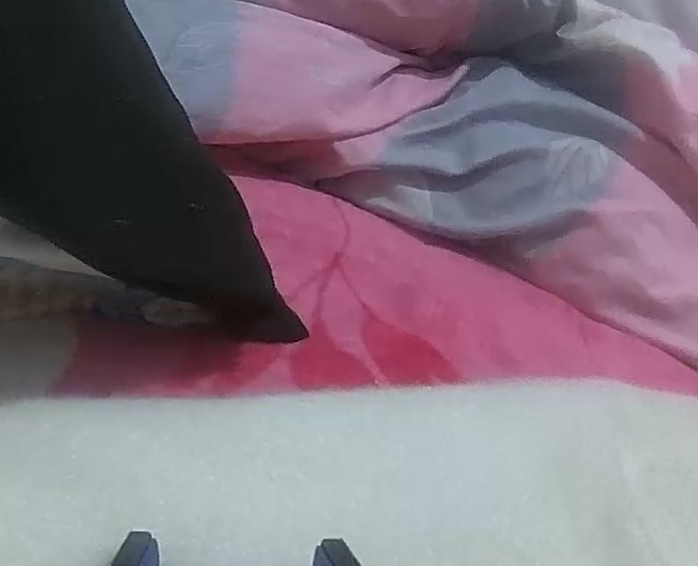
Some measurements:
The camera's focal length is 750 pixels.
Operator: If I'm looking through this camera, how far away is point (507, 229)?
Robot: 16.9 inches
Operator: quick q: point (374, 192) under 40 inches from the cam?
Robot: yes
Operator: Which is farther from the spot the photo was taken from, point (53, 474) or point (549, 334)?
Robot: point (549, 334)
Operator: What's the range from the camera to point (160, 536)?
Robot: 6.2 inches
